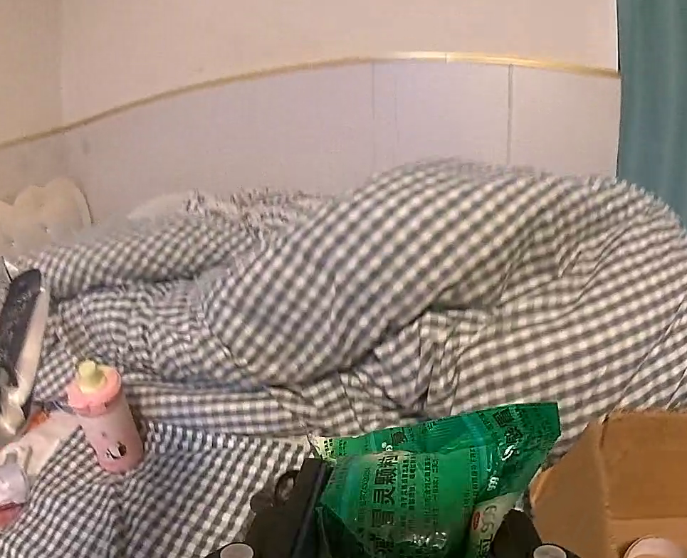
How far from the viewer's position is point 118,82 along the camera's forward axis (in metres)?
1.44

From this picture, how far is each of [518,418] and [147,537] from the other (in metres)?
0.50

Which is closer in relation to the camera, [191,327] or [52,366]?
[191,327]

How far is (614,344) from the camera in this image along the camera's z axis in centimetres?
41.5

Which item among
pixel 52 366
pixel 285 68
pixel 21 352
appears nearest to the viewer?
pixel 21 352

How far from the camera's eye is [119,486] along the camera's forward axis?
505mm

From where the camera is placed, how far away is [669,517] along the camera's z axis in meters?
0.33

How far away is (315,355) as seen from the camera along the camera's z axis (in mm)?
533

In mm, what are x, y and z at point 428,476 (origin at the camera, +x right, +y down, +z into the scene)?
(18, 43, 88)

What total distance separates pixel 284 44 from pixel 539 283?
115.9 cm

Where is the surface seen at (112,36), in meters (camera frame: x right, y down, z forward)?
(-0.929, -1.001, 1.381)

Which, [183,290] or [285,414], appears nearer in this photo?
[285,414]

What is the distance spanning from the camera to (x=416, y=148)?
4.134ft

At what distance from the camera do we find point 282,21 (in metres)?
1.23

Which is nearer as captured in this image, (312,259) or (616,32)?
(312,259)

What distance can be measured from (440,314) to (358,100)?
96.9 cm

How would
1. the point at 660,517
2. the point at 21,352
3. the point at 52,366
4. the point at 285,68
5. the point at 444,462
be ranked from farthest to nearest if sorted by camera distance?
the point at 285,68, the point at 52,366, the point at 660,517, the point at 21,352, the point at 444,462

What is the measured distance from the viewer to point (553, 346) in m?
0.43

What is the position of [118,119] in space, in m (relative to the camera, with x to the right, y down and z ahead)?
(-0.885, -0.655, 1.493)

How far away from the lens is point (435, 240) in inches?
18.71

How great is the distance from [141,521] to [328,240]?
407 millimetres

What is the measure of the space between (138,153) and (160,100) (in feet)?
0.73

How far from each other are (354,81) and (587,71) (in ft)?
2.25
